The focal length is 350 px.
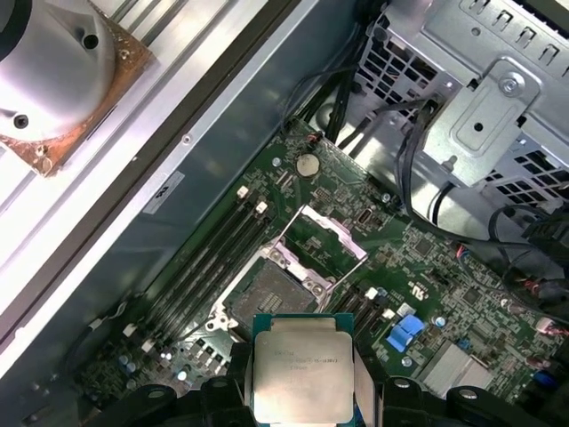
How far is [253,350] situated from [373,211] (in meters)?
0.192

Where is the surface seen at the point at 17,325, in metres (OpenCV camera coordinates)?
(-0.119, 0.048, 0.156)

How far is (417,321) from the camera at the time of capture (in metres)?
0.293

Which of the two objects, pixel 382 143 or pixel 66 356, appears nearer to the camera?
pixel 66 356

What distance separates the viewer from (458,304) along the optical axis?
0.301 meters

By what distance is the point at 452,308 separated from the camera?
0.301 meters

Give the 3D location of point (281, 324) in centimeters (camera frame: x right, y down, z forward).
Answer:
(-0.1, 4.7, 15.5)

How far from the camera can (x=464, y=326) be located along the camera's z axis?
30.0 cm

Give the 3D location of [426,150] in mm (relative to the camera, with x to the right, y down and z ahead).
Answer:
(94, -43, 230)

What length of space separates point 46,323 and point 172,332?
148mm

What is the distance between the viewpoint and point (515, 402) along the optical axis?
0.965 feet

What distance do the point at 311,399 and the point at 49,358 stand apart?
0.595ft

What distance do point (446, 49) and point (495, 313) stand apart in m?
0.219

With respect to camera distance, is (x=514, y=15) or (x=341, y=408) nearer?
(x=341, y=408)

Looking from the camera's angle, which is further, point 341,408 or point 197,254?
point 197,254

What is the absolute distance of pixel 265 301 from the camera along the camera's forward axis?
11.85 inches

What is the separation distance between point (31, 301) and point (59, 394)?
134 millimetres

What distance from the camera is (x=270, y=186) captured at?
1.021 feet

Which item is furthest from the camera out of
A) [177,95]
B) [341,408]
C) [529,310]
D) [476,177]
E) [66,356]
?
[177,95]

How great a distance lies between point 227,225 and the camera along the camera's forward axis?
307mm

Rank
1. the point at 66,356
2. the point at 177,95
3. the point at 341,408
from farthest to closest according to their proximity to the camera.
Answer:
the point at 177,95, the point at 66,356, the point at 341,408

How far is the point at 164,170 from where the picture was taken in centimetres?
16.1

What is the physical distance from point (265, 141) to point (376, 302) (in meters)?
0.165
